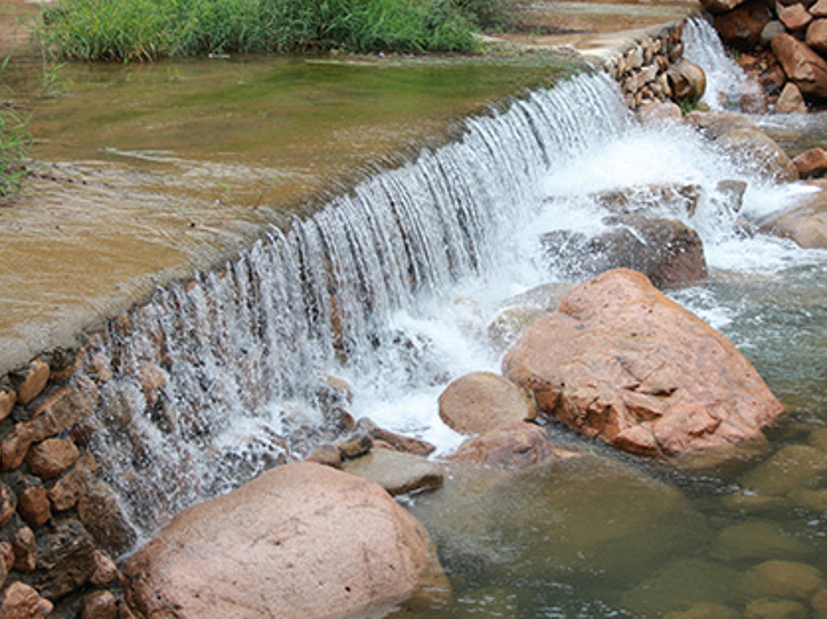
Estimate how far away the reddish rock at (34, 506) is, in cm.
315.8
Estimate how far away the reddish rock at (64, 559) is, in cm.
322.7
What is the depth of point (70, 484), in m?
3.332
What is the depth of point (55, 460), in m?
3.243
